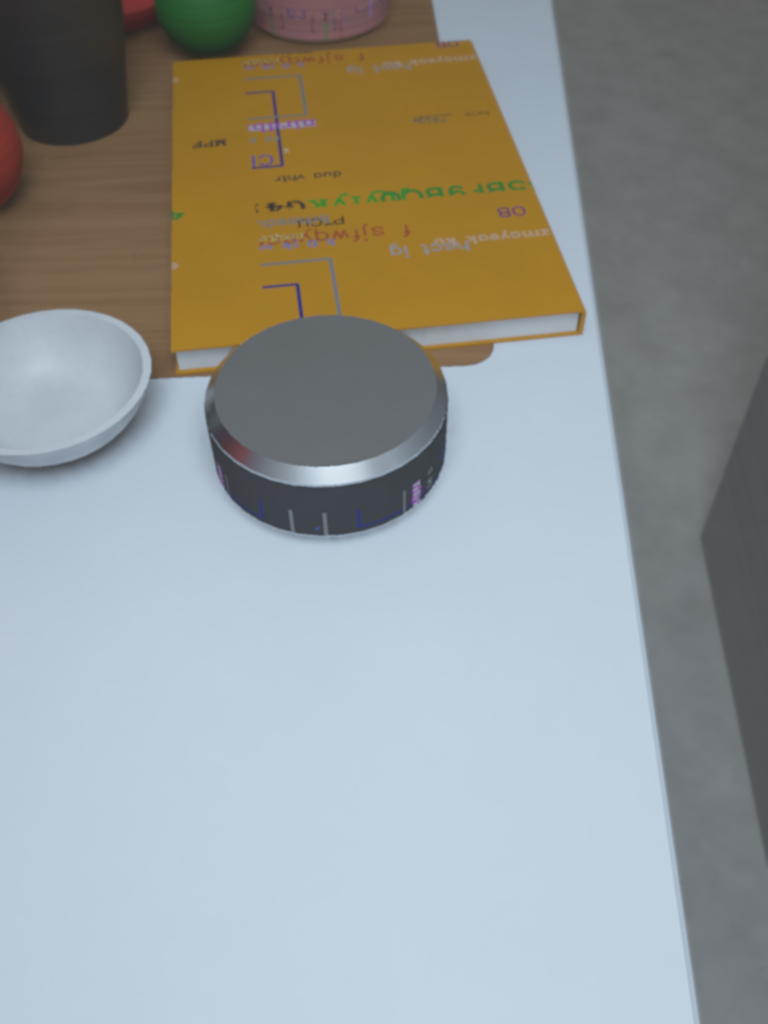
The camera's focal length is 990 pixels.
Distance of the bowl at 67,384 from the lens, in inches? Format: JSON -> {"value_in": 15.3}
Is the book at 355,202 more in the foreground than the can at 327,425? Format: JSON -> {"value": false}
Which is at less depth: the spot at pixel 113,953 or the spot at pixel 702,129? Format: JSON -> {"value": "spot at pixel 113,953"}
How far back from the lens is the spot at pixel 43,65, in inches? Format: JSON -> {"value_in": 18.6}
